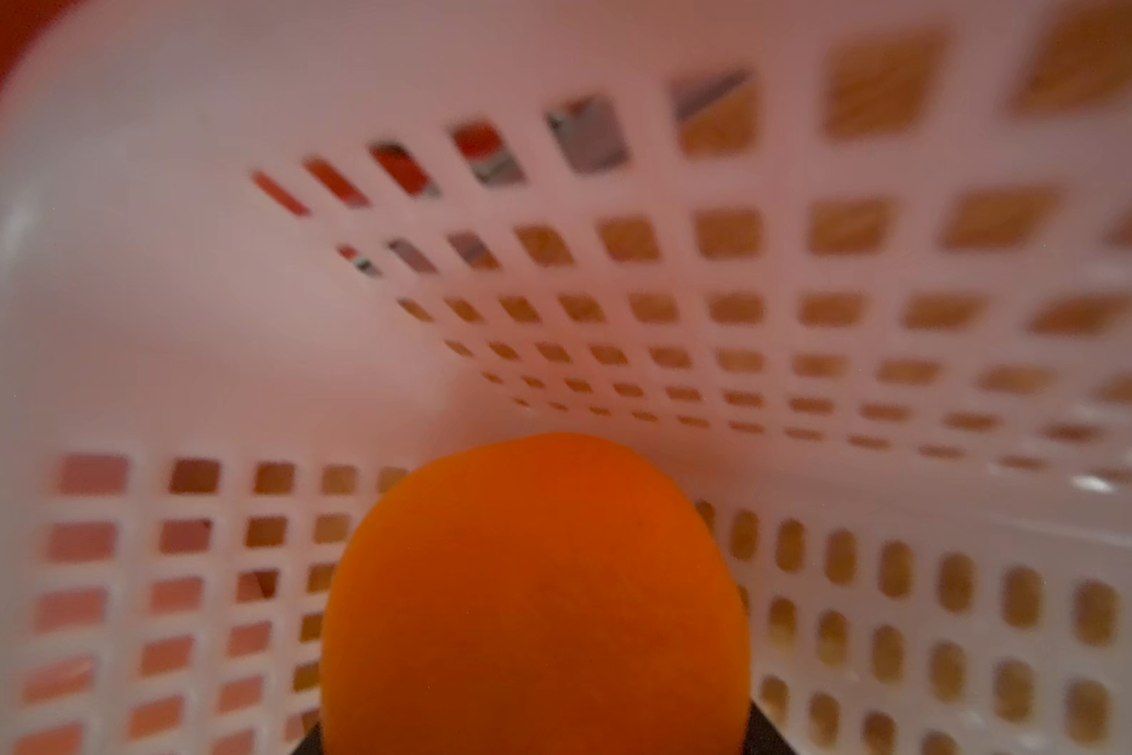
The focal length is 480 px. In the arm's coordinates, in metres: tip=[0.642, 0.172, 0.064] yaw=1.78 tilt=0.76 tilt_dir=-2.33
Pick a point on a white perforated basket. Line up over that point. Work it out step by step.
White perforated basket: pixel (924, 516)
Where the gripper would land: (546, 688)
Offset right in the image: about 0.068 m
Offset up in the image: about 0.032 m
Image right, in the arm's axes = (cos(yaw), sin(yaw)) = (cos(1.78), sin(1.78)) = (-0.208, 0.978)
Image up, in the arm's axes = (-sin(yaw), cos(yaw)) = (-0.978, -0.208)
Move = offset right * image right + offset up * image up = 0.068 * (-0.208, 0.978) + 0.032 * (-0.978, -0.208) = (-0.045, 0.060) m
New position = tip + move = (0.642, 0.172) + (-0.045, 0.060) = (0.597, 0.232) m
Length of the move = sqrt((-0.045)^2 + 0.060^2) = 0.075 m
Lined up before the move (within 0.02 m)? 0.075 >= 0.02, so no
